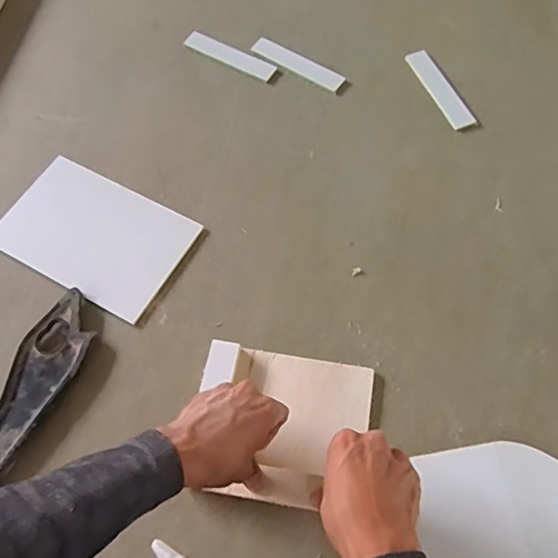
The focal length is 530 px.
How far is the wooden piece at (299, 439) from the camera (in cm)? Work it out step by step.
Endpoints: (199, 390), (370, 423)
Actual size ≈ 17.7 cm
Size in the image = √((370 − 199)² + (423 − 390)²) = 174 px
Distance from the camera = focal length × actual size / size in the image = 530 × 17.7 / 174 = 53.9 cm
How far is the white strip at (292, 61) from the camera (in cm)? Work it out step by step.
Endpoints: (255, 43), (341, 86)
Actual size ≈ 14.2 cm
Size in the image = √((341 − 255)² + (86 − 43)²) = 96 px
Distance from the camera = focal length × actual size / size in the image = 530 × 14.2 / 96 = 78.4 cm
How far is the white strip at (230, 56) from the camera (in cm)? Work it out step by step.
Endpoints: (187, 37), (273, 75)
Actual size ≈ 14.0 cm
Size in the image = √((273 − 187)² + (75 − 37)²) = 94 px
Distance from the camera = focal length × actual size / size in the image = 530 × 14.0 / 94 = 78.9 cm
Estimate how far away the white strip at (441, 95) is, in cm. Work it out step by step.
Endpoints: (413, 52), (467, 127)
Actual size ≈ 13.2 cm
Size in the image = √((467 − 413)² + (127 − 52)²) = 92 px
Distance from the camera = focal length × actual size / size in the image = 530 × 13.2 / 92 = 76.0 cm
